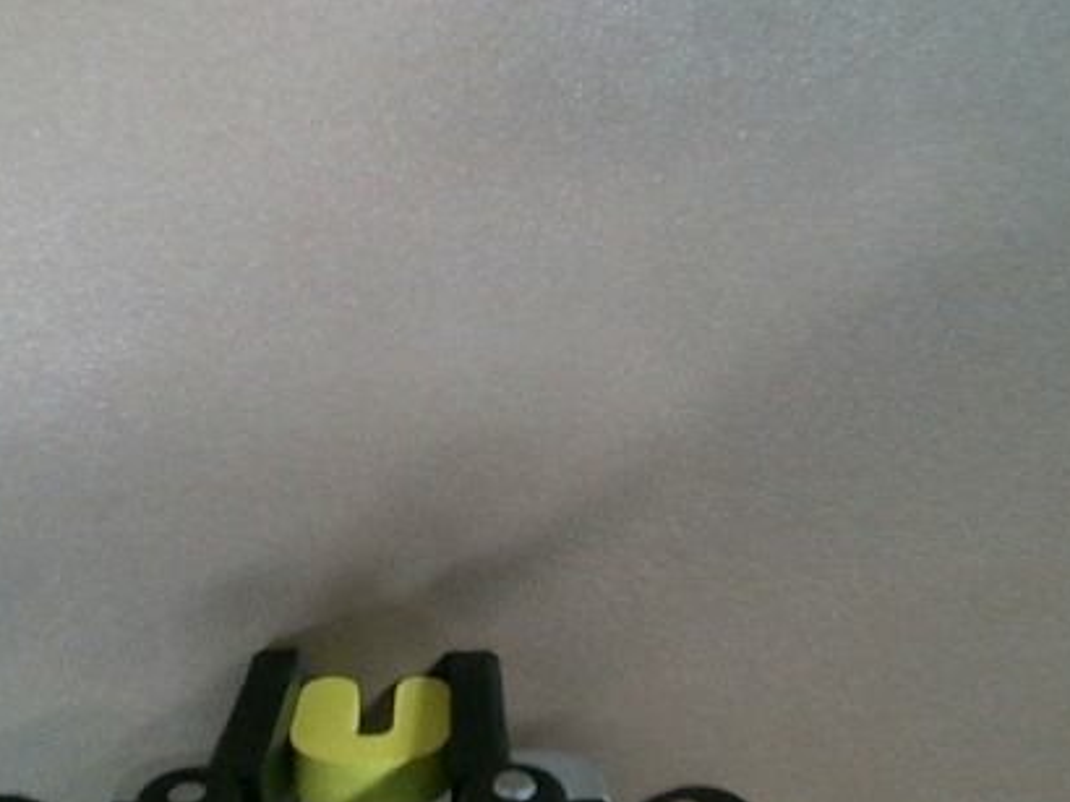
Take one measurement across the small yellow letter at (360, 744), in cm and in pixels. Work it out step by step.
Actual size ≈ 2.2 cm
Edges: (290, 744), (447, 744)
Size in the image = 447 - 290 = 157 px
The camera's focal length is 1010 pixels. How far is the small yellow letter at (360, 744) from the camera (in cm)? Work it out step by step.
Depth = focal length · actual size / size in the image = 1010 · 2.2 / 157 = 14.2 cm
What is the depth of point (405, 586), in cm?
15.9
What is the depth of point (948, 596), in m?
0.16
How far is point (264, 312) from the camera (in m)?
0.15
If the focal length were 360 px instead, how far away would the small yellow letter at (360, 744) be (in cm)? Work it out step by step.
Depth = focal length · actual size / size in the image = 360 · 2.2 / 157 = 5.0 cm
